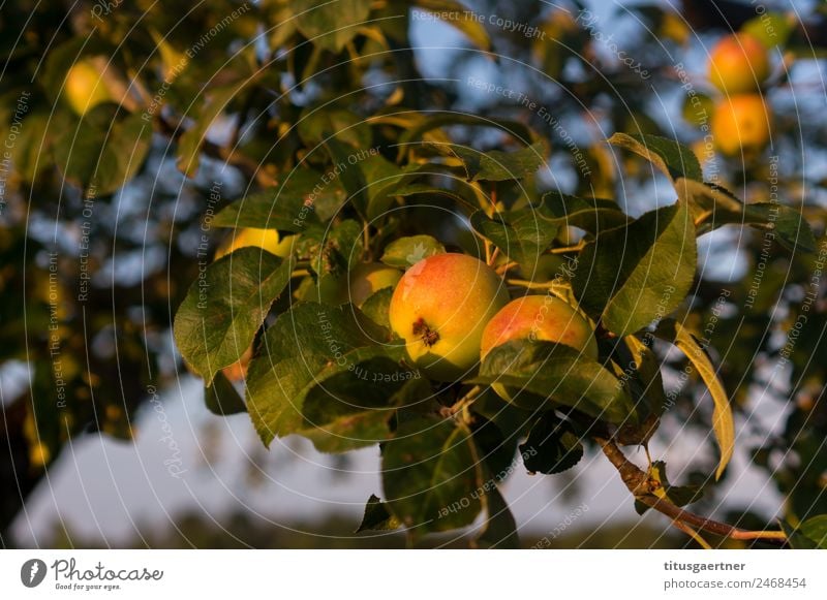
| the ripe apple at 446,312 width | 3 in |
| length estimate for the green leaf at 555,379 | 3 in |
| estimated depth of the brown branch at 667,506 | 27 in |
